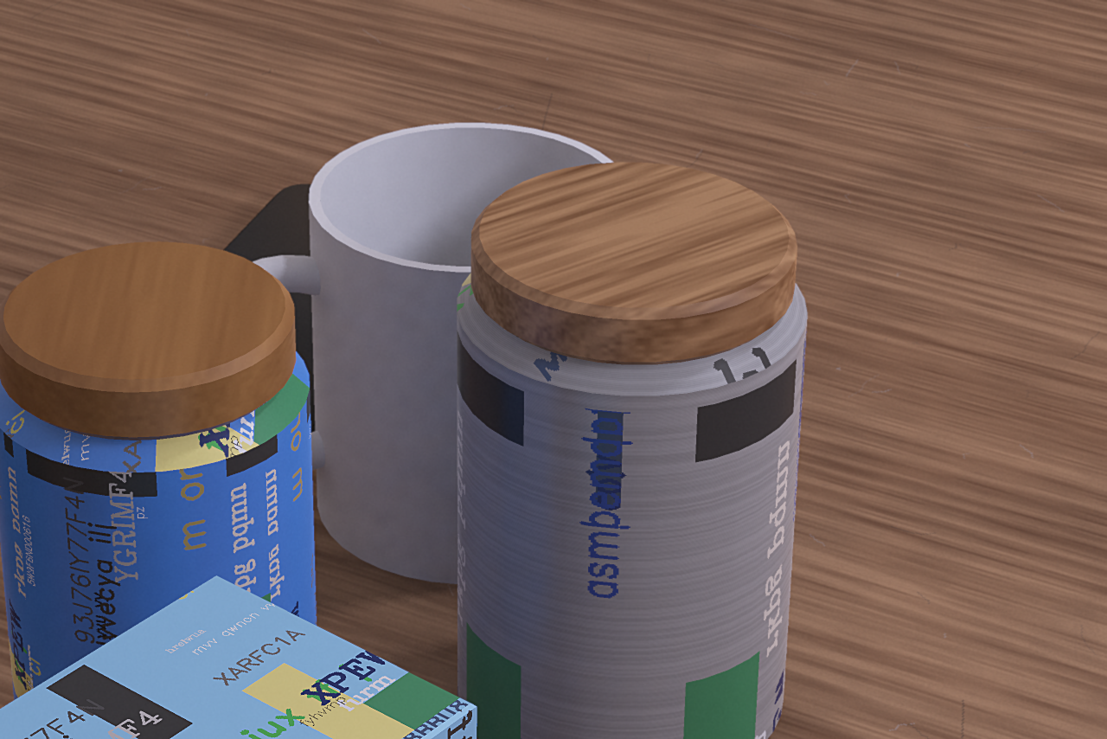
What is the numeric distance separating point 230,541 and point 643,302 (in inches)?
4.30

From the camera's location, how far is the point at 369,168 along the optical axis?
889 mm

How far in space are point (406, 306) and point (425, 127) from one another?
0.082 meters

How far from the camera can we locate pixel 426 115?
3.683ft

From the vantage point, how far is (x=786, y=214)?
1.062m

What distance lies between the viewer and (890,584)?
0.875 metres

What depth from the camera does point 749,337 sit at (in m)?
0.736

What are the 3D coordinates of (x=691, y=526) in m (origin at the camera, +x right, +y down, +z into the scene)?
(0.032, 0.037, 0.749)

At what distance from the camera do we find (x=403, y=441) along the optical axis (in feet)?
2.800

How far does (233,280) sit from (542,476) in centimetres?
9.0

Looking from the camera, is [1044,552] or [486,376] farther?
[1044,552]

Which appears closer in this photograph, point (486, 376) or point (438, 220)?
point (486, 376)

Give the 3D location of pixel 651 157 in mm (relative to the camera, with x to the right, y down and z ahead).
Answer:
(34, -72, 1096)

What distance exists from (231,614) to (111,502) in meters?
0.083

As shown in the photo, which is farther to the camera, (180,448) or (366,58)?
(366,58)

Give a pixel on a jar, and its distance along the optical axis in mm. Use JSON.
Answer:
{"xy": [147, 446], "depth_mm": 677}

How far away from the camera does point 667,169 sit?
78.2 centimetres

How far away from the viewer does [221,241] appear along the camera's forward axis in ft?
3.412
